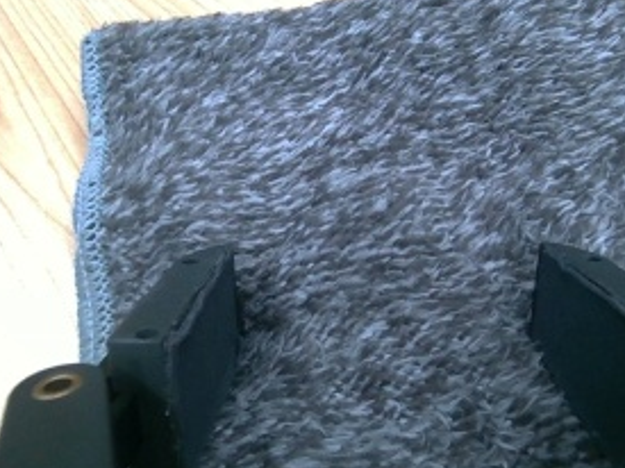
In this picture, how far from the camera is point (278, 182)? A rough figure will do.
11 centimetres.
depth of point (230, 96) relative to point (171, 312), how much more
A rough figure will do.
Point (230, 96) is farther by 5 centimetres.
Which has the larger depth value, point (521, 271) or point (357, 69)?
Point (357, 69) is deeper.
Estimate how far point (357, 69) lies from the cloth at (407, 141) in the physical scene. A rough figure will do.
The distance is about 3 centimetres.
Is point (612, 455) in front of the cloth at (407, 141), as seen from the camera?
Yes.
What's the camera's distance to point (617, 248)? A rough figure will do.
Approximately 10 centimetres.
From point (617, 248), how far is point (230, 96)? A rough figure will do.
approx 9 centimetres
